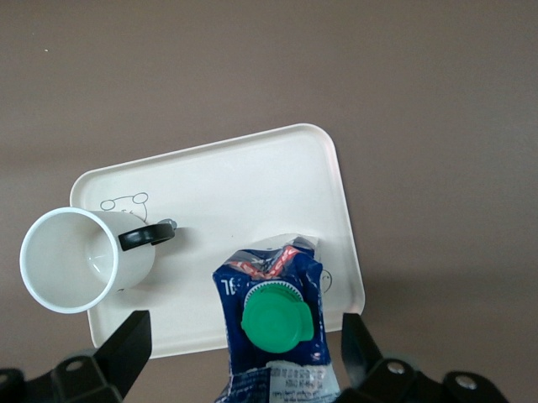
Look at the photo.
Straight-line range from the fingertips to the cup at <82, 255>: 0.293 metres.
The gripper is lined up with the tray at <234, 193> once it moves 0.029 metres left and 0.046 metres up.
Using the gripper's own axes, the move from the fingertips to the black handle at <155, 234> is 0.099 metres left, 0.012 metres up and 0.152 metres forward.
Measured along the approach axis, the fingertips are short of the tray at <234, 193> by 0.208 metres.
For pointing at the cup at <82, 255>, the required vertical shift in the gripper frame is down.
